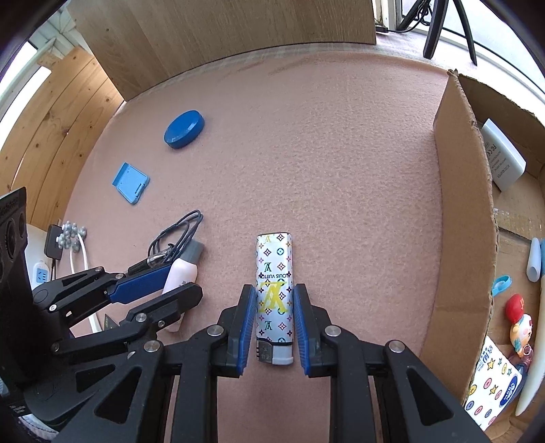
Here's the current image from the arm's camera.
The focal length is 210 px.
Compare point (125, 210) with point (291, 249): which one is closer to the camera?
point (291, 249)
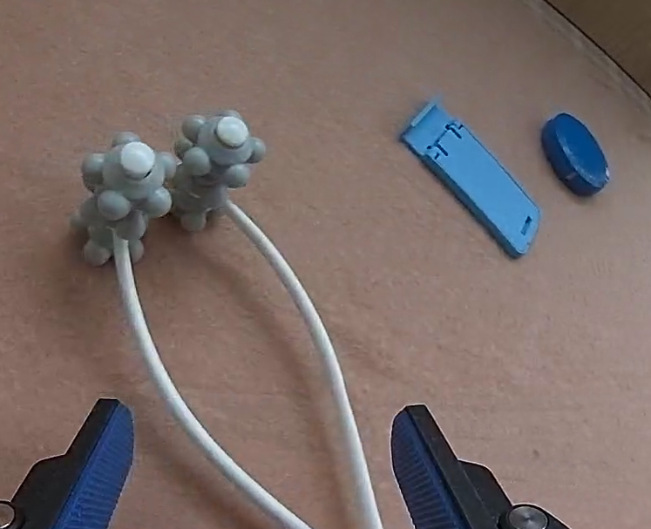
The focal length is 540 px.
Compare point (23, 440) with point (29, 57): which one is closer to the camera?
point (23, 440)
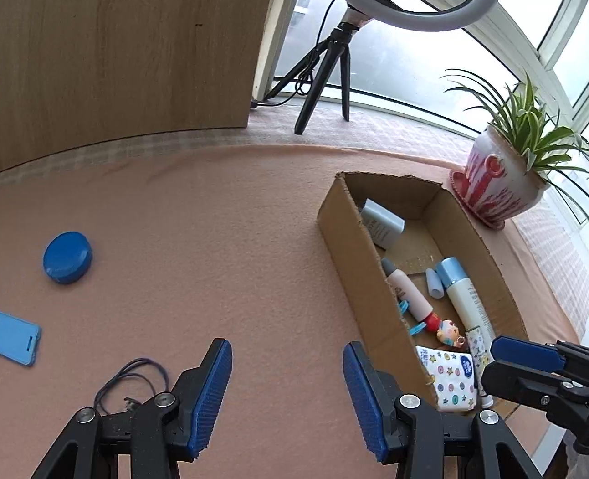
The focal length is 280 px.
Compare point (504, 277) with point (483, 285): which one is closer to the camera?
point (483, 285)
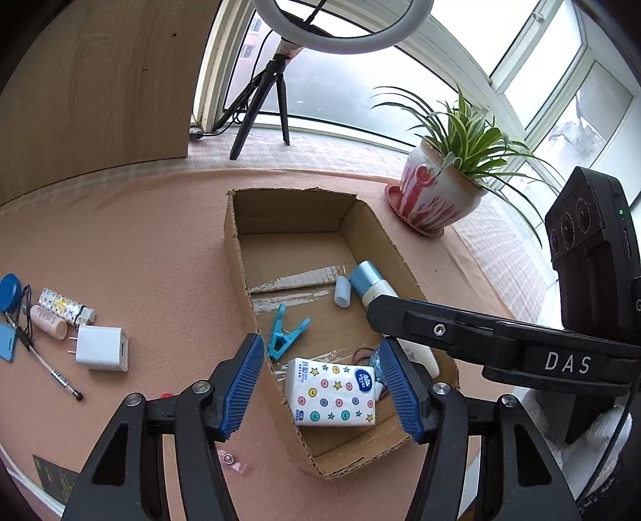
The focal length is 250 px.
Compare point (198, 344) with point (383, 186): which one is closer to the camera?
point (198, 344)
